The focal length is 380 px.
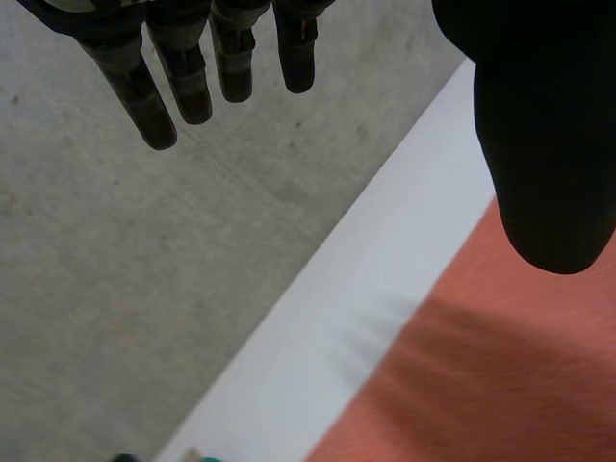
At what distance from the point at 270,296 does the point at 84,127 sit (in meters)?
0.390

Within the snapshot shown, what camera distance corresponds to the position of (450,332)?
273 mm

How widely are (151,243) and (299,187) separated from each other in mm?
261

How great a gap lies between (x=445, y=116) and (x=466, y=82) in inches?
3.67

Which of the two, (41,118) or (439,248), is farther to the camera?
(41,118)

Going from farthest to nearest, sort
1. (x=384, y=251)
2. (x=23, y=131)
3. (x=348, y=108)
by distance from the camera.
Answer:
1. (x=348, y=108)
2. (x=23, y=131)
3. (x=384, y=251)

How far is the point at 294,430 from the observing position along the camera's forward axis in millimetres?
341

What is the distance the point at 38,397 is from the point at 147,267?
0.778 ft

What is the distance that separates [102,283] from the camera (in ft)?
1.862

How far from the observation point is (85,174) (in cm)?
55.9

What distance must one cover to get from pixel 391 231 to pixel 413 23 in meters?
0.497

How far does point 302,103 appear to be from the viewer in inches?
26.15

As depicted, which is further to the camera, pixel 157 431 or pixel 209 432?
pixel 157 431

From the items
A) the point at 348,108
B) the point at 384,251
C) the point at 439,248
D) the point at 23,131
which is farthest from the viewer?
the point at 348,108

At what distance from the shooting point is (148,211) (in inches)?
23.11

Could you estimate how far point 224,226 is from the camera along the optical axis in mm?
624

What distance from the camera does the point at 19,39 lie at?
0.531 m

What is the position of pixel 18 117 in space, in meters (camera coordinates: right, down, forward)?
(-0.412, -0.165, 0.531)

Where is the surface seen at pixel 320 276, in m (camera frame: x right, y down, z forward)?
(0.018, 0.063, 0.562)

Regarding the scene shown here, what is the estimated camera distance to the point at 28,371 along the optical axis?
539 mm

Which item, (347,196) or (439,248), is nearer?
(439,248)

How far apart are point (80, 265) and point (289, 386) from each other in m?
0.373

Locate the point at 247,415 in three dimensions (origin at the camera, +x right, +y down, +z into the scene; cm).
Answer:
(-7.1, 21.0, 43.6)
